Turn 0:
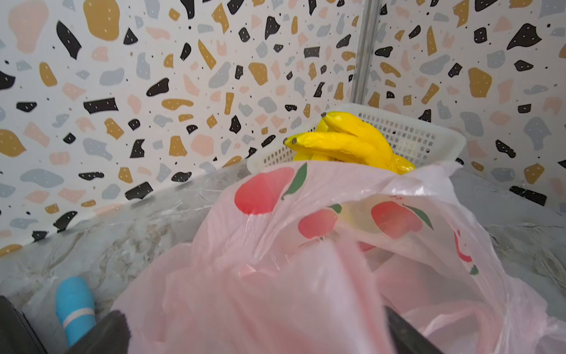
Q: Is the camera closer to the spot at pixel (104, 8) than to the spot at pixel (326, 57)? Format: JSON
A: {"value": true}
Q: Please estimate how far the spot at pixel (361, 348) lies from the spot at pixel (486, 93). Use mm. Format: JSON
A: {"value_mm": 689}
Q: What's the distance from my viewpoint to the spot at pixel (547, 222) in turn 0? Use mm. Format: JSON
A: {"value_mm": 517}
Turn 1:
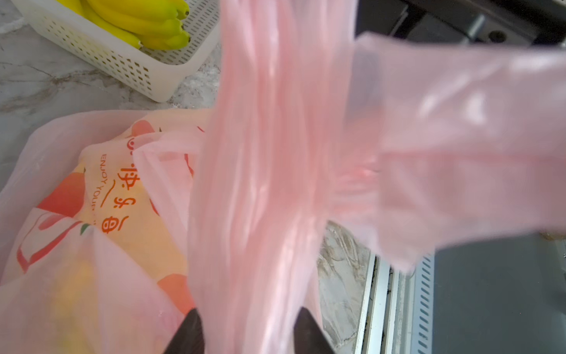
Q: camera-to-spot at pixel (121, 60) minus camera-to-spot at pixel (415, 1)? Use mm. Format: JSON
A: {"value_mm": 176}
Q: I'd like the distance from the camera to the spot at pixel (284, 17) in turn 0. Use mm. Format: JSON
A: {"value_mm": 582}
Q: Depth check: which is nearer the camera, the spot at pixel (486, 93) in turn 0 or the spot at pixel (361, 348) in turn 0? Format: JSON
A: {"value": "spot at pixel (361, 348) in turn 0"}
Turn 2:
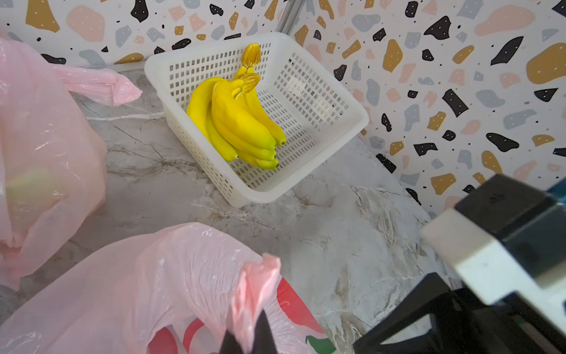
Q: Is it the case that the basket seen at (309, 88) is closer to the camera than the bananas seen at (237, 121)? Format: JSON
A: {"value": false}
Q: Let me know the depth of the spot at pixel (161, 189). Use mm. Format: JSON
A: {"value_mm": 367}
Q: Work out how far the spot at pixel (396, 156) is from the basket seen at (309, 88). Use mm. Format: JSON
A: {"value_mm": 285}
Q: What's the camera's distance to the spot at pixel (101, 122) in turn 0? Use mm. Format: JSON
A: {"value_mm": 444}
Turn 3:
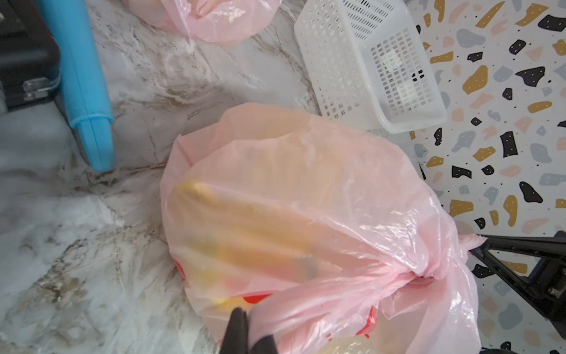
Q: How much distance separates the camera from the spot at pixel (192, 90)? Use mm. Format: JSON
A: {"value_mm": 280}
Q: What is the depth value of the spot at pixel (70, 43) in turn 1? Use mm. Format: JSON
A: {"value_mm": 290}
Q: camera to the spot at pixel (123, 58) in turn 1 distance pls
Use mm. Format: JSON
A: {"value_mm": 277}
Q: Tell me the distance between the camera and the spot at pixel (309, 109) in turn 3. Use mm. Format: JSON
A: {"value_mm": 435}
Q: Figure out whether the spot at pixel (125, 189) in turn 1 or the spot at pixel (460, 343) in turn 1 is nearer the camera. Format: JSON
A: {"value": "spot at pixel (125, 189) in turn 1"}
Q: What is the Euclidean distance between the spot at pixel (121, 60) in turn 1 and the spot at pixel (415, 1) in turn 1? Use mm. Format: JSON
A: {"value_mm": 305}
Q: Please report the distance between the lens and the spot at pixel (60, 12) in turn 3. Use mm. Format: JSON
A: {"value_mm": 174}
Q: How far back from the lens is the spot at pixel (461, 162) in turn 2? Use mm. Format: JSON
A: {"value_mm": 612}
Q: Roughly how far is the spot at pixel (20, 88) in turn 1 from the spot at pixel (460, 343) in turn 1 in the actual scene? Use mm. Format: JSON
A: {"value_mm": 716}
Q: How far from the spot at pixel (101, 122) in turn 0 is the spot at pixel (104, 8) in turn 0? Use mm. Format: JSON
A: {"value_mm": 178}
